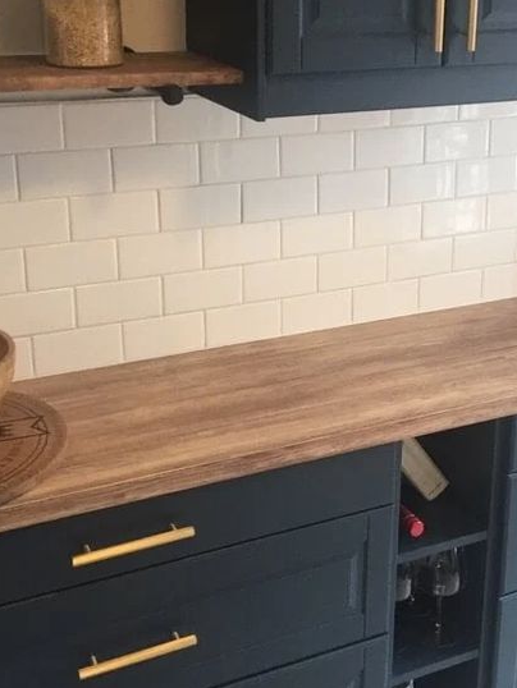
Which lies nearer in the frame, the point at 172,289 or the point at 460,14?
the point at 460,14

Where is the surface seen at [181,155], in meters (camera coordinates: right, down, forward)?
(-0.14, -0.35, 1.94)

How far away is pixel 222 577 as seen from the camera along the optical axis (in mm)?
1722

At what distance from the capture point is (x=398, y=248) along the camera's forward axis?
2.19 meters

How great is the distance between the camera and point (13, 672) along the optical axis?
1623 mm

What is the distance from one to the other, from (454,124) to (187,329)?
698 millimetres

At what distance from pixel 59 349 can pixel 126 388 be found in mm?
152

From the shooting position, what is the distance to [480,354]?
205cm

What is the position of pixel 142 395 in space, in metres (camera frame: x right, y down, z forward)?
(-0.20, 0.09, 1.88)

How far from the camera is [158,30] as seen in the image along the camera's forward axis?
6.12ft

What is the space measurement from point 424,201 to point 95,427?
857 millimetres

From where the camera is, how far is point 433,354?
206cm

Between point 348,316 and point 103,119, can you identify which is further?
point 348,316

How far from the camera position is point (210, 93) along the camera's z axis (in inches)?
71.6

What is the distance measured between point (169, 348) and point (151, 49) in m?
0.56

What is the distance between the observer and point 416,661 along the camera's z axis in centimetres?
202

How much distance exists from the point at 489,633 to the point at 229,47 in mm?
1191

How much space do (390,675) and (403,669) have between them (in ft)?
0.14

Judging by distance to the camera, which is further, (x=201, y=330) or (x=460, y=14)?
(x=201, y=330)

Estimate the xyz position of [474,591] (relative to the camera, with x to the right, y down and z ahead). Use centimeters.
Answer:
(41, 47, 204)

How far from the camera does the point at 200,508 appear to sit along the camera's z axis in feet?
5.47
